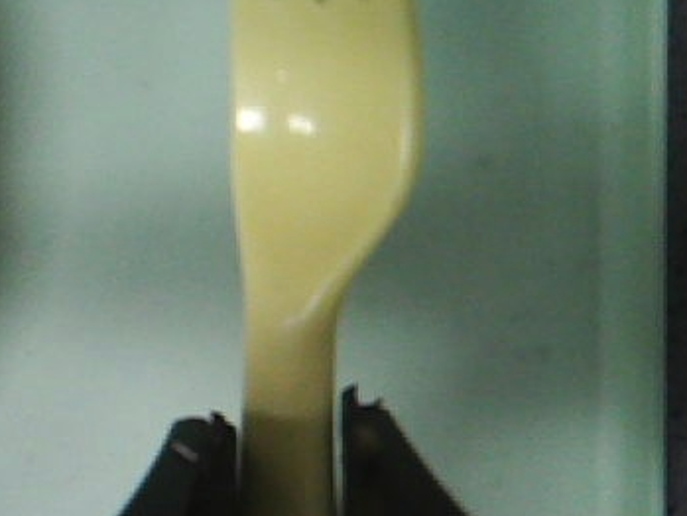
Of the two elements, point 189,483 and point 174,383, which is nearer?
point 189,483

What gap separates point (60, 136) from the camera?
0.658 ft

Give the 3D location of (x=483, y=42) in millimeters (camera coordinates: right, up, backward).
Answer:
(29, 44, -201)

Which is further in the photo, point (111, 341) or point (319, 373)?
point (111, 341)

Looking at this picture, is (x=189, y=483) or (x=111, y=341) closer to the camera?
(x=189, y=483)

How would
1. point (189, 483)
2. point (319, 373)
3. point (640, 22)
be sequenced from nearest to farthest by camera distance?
1. point (189, 483)
2. point (319, 373)
3. point (640, 22)

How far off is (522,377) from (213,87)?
88mm

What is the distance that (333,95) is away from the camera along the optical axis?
121mm

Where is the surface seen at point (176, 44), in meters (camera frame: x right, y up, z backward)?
(-0.035, 0.045, -0.200)

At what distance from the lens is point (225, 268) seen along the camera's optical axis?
0.20 meters

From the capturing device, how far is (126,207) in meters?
0.20

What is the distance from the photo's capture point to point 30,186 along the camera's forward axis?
0.660 ft

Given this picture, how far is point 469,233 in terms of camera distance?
0.669 ft

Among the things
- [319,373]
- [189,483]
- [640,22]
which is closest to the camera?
[189,483]

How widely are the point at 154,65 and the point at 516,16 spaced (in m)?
0.07

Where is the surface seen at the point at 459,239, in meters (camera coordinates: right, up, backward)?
(0.024, 0.004, -0.204)

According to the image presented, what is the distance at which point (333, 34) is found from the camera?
121 millimetres

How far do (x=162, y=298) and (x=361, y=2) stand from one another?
0.10 m

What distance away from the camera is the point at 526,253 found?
0.670ft

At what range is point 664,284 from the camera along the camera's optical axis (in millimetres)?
206

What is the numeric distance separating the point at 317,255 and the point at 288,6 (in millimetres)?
32

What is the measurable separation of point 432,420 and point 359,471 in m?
0.11

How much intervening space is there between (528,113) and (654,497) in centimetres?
8.1
